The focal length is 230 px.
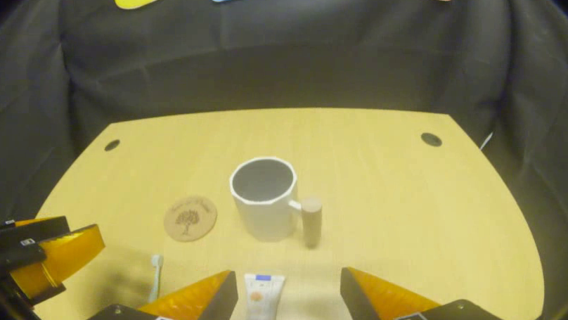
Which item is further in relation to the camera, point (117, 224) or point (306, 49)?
point (306, 49)

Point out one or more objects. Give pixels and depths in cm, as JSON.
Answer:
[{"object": "coaster", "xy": [190, 217], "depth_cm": 34.7}, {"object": "cup", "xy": [265, 206], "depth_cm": 24.9}, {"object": "desktop", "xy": [400, 206], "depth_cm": 34.1}, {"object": "toothbrush", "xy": [157, 266], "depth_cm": 27.0}]

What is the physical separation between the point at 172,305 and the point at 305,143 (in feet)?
1.461

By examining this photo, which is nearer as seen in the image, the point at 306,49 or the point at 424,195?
the point at 424,195

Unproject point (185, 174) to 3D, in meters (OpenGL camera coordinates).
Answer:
(-0.207, -0.032, -0.439)

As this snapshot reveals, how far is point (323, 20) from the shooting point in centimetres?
47.7

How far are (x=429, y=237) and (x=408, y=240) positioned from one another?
0.133 feet

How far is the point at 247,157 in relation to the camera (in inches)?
18.52

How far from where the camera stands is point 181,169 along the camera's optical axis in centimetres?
44.9

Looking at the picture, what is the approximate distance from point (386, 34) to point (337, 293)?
0.676 meters

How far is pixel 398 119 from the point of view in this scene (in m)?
0.559

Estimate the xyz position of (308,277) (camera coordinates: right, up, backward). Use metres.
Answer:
(0.033, -0.177, -0.261)

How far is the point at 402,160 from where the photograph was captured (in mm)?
430

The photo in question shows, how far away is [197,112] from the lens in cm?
70.5

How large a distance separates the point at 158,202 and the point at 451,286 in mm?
530

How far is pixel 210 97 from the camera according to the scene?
0.664m

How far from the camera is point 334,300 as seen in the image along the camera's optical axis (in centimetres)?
22.9

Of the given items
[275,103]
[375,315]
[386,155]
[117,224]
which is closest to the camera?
[375,315]
